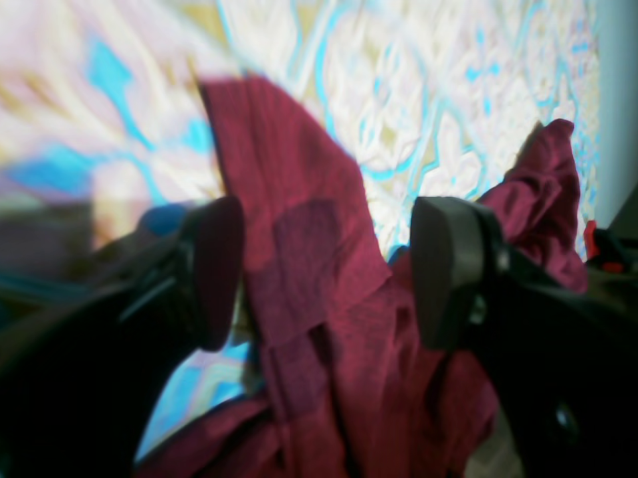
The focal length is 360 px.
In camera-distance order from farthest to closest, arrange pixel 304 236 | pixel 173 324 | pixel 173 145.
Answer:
pixel 304 236
pixel 173 145
pixel 173 324

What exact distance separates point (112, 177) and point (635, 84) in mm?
831

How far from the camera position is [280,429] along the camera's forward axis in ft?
0.494

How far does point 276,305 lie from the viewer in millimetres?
150

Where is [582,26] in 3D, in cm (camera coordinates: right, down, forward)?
(29.7, -24.0, 38.8)

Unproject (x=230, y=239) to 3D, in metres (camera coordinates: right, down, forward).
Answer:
(-0.024, 0.000, 0.100)

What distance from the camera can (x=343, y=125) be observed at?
0.169 m

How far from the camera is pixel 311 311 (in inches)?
6.32

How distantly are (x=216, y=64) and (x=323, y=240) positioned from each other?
8.0 cm

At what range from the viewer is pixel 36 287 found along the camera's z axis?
10.1 centimetres

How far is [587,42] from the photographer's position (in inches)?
15.87

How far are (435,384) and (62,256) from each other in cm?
20.7

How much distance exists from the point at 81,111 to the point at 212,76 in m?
0.043

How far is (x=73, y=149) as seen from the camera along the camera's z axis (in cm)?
10.4

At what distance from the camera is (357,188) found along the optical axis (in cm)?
17.3

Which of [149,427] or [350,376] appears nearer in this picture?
[149,427]

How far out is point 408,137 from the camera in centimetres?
20.2

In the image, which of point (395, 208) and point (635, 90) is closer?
point (395, 208)

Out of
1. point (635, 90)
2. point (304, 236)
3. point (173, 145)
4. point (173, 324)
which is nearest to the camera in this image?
point (173, 324)

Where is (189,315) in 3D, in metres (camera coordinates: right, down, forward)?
(-0.030, 0.018, 0.085)

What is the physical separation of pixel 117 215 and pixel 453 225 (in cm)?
9.6

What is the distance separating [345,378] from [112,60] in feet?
0.495
